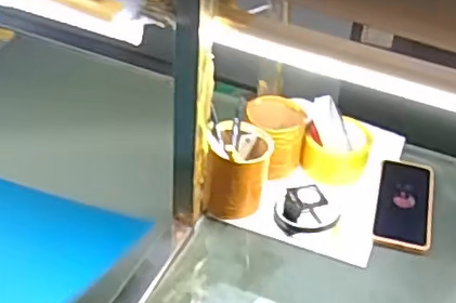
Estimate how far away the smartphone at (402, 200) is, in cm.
90.1
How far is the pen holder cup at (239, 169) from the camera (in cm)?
84.0
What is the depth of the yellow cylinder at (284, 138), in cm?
92.2
